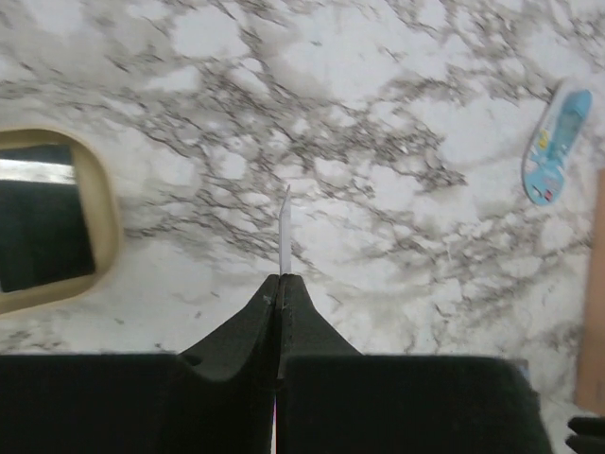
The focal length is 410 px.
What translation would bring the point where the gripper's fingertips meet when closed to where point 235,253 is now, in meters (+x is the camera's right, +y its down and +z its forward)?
(-0.045, 0.001, 0.174)

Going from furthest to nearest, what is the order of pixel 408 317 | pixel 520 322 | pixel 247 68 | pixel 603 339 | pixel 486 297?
pixel 603 339 > pixel 520 322 > pixel 486 297 > pixel 408 317 > pixel 247 68

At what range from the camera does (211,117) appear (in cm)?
30.8

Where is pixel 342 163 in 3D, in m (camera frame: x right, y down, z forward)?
(0.035, -0.056, 0.363)

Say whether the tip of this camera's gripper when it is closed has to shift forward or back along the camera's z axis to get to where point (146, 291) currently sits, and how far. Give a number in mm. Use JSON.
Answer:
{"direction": "forward", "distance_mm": 145}

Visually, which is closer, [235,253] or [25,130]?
[25,130]

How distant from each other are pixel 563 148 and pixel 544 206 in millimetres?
77

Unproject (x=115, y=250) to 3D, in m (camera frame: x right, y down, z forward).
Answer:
(-0.127, 0.016, 0.277)

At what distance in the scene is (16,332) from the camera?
259 millimetres

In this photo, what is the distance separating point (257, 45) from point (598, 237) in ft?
1.670

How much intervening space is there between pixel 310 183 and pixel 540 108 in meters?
0.322

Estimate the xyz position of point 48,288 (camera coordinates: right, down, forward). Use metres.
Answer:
(-0.161, 0.039, 0.257)

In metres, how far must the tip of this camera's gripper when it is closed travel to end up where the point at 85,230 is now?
0.176

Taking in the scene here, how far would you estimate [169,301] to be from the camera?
30.2 cm

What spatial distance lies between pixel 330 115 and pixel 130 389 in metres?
0.343

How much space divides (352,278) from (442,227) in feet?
0.392

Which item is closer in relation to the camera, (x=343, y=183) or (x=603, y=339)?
(x=343, y=183)

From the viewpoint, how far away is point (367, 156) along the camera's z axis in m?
0.375

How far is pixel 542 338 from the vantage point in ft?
1.675

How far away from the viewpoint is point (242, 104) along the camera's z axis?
1.046 feet

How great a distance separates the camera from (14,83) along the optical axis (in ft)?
0.826

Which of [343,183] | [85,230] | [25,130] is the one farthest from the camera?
[343,183]

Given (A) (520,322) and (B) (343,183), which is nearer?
(B) (343,183)

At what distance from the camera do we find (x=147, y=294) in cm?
29.5

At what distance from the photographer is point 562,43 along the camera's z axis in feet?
1.627

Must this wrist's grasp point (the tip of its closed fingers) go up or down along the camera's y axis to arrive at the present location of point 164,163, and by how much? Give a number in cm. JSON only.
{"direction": "up", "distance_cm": 6.6}

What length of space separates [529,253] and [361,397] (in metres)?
0.532
